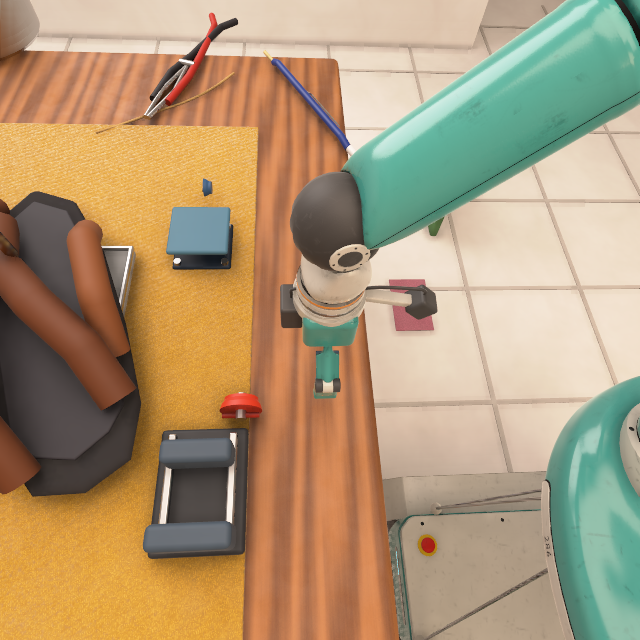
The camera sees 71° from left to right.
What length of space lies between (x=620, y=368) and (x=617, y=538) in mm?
1316

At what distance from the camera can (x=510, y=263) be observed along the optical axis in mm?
1777

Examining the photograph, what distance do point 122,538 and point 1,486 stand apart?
0.154 m

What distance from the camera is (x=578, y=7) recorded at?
234 mm

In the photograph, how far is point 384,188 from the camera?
0.925 ft

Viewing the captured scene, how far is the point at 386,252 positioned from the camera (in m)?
1.770

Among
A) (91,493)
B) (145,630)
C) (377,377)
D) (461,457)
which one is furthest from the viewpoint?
(377,377)

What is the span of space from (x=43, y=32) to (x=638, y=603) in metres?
3.104

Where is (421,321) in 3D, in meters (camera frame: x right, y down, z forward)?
(0.368, 0.005, 1.616)

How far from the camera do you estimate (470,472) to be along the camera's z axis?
4.526 ft

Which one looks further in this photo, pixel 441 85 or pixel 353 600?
pixel 441 85

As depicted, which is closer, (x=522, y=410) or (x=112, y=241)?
(x=112, y=241)

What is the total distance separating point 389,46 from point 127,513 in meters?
2.633

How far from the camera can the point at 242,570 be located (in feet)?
1.831

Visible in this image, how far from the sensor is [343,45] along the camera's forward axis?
7.961 feet

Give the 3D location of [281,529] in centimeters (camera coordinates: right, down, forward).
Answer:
(-5.1, 27.7, 58.8)

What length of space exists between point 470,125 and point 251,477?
0.521 m

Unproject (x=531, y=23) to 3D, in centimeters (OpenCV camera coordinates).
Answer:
(125.4, -175.8, 264.1)

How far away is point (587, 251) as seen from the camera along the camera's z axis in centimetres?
182.8

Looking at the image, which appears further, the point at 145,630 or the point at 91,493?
the point at 91,493

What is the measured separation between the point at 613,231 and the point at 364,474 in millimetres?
1827

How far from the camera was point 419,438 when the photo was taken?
1.422 metres

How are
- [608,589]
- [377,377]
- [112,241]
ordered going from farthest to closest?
[377,377] → [112,241] → [608,589]
